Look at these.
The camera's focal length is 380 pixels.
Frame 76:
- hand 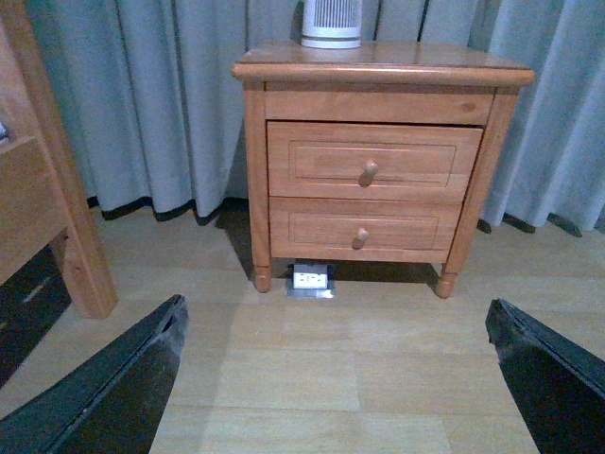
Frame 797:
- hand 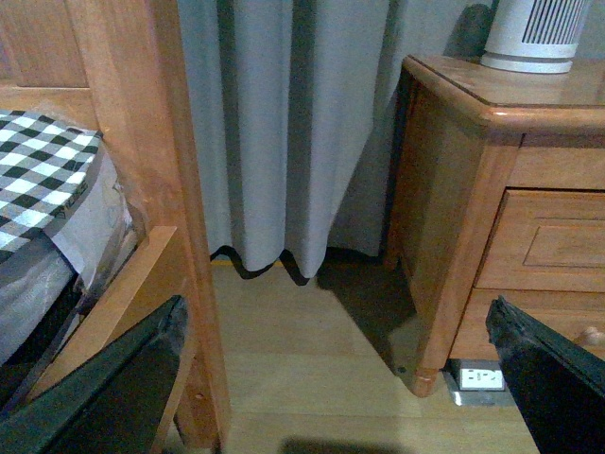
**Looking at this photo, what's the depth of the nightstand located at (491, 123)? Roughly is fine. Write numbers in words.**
thirty-eight centimetres

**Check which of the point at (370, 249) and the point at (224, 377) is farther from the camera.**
the point at (370, 249)

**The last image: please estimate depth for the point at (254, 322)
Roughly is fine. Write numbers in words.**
eighty-one centimetres

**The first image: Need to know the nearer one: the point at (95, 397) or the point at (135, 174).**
the point at (95, 397)

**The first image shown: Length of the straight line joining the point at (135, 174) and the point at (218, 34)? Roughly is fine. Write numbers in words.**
forty-five centimetres

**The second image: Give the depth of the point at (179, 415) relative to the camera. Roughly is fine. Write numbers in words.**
fifty-two centimetres

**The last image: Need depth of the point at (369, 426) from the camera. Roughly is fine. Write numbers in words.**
sixty-two centimetres

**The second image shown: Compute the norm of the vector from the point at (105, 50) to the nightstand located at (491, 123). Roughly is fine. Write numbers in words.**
thirty-six centimetres

